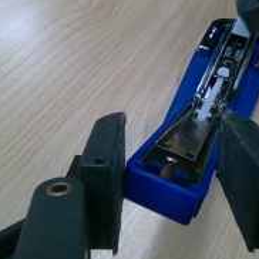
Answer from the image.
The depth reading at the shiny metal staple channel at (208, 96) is 18.5 centimetres.
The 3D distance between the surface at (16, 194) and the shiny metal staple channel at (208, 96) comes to 12.7 centimetres.
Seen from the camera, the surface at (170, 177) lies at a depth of 10.5 centimetres.
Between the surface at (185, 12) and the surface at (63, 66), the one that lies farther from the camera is the surface at (185, 12).
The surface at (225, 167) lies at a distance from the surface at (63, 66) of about 17.8 centimetres.
